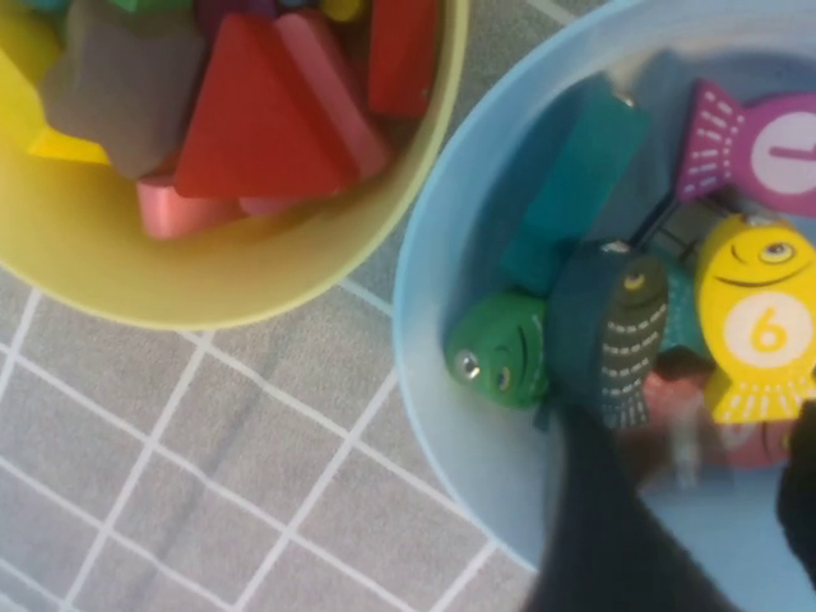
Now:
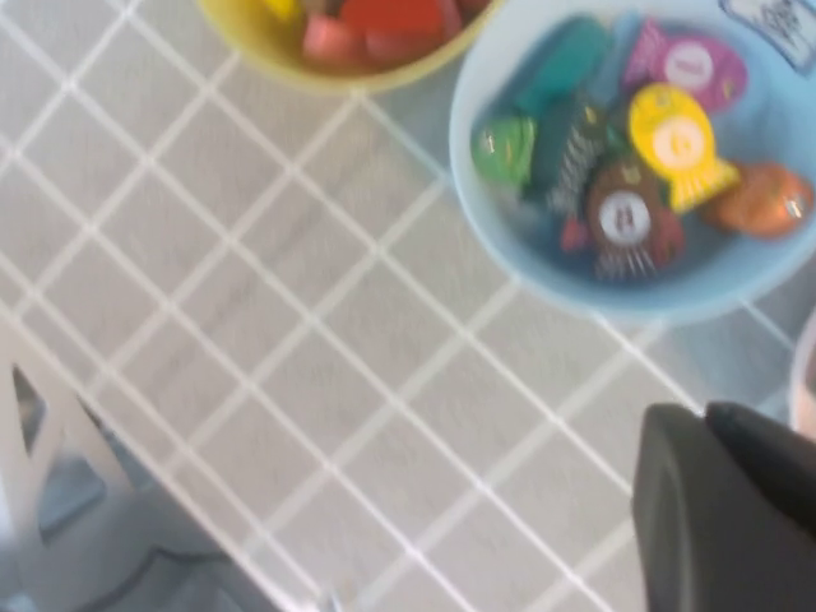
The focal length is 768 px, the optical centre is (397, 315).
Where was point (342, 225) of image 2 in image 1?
[292, 408]
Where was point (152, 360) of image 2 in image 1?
[108, 584]
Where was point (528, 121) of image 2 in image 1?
[530, 314]
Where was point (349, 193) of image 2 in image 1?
[290, 366]
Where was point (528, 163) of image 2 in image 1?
[541, 370]
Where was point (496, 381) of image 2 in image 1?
hidden
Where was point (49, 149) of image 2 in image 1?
out of view
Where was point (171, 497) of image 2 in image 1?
out of view
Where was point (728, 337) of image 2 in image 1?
out of view
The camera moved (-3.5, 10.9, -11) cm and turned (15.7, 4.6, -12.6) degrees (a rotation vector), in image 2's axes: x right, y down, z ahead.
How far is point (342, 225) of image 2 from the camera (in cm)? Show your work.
In image 1: (292, 408)
Lens distortion: small
Corrected for the turn = (292, 408) rotated by (-15.7, -4.6, 12.6) degrees = (175, 601)
Shift in y = 601 − 225 = 376 px
Pixels from centre = 601 − 315 = 286 px
Depth = (focal length × move down − pixels from centre × move ahead) / shift = (768 × 10.9 − 286 × (-11)) / 376 = (8371.2 − (-3146)) / 376 = 11517.2 / 376 = 30.6 cm
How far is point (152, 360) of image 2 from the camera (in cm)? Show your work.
In image 1: (108, 584)
Lens distortion: small
Corrected for the turn = (108, 584) rotated by (-15.7, -4.6, 12.6) degrees = (-100, 773)
Shift in y = 773 − 360 = 413 px
Pixels from centre = 773 − 315 = 458 px
Depth = (focal length × move down − pixels from centre × move ahead) / shift = (768 × 10.9 − 458 × (-11)) / 413 = (8371.2 − (-5038)) / 413 = 13409.2 / 413 = 32.5 cm
